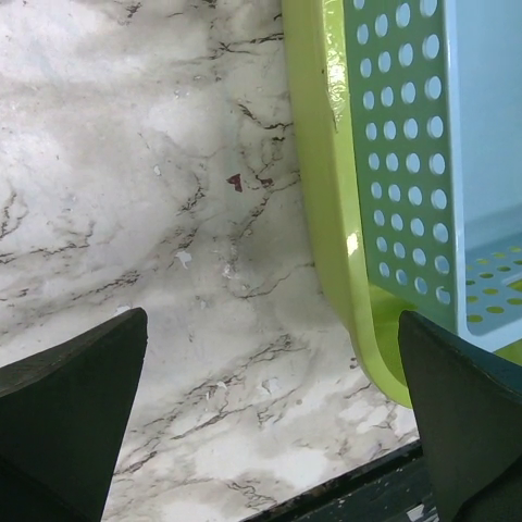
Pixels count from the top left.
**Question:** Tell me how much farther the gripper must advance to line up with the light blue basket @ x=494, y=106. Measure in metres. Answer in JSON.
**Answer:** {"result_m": 0.169}

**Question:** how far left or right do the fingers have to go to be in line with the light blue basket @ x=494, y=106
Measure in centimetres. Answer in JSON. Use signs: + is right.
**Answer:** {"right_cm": 13.6}

